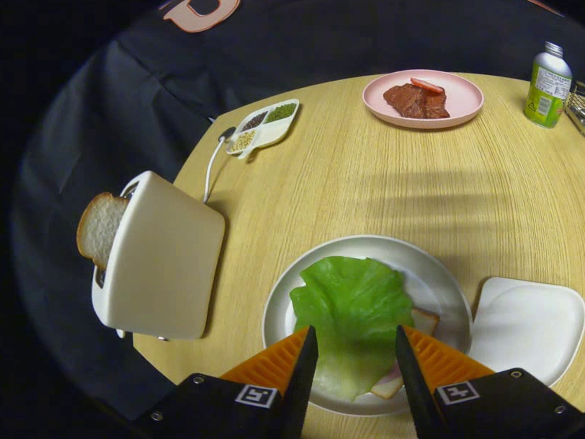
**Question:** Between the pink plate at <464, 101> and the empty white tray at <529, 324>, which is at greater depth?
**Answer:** pink plate

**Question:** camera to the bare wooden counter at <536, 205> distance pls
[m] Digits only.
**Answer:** 0.154

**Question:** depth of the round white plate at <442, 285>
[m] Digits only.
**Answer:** 0.166

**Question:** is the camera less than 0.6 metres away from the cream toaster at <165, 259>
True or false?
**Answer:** true

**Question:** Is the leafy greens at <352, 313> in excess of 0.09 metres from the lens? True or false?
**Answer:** true

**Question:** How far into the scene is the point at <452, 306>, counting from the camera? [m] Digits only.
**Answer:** 0.155

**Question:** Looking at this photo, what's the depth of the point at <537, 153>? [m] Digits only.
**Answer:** 0.171

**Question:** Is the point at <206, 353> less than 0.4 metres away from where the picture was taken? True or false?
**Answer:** true

